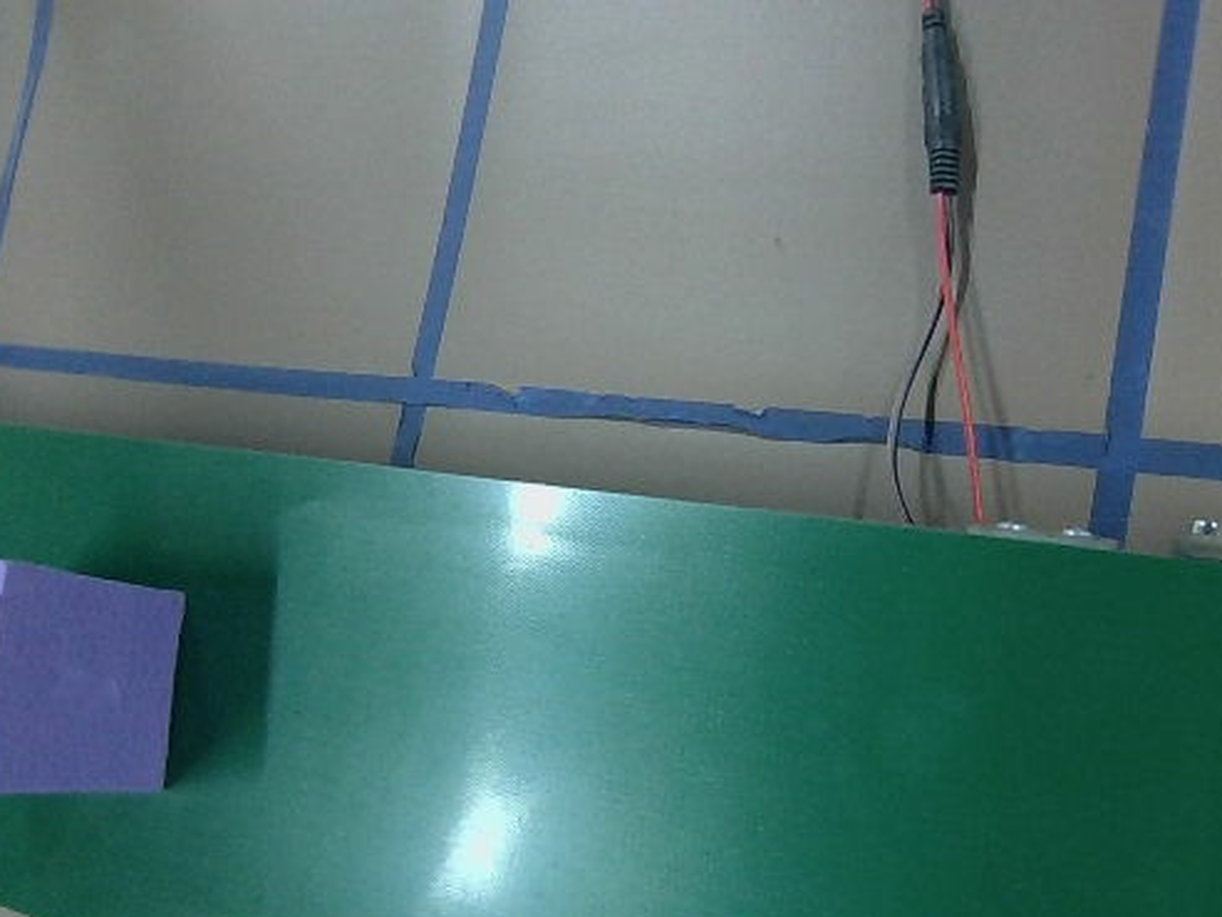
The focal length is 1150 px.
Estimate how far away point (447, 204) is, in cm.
42.4
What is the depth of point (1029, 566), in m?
0.260
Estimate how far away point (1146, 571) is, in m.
0.251
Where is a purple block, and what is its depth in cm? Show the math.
Pixel: (30, 670)
Edge pixels: (31, 791), (37, 566)
Apparent span = sqrt((37 - 31)**2 + (791 - 566)**2) = 225 px
Real span ~ 5.9 cm
Distance from the camera = focal length * real span / apparent span = 1150 * 5.9 / 225 = 30.2 cm
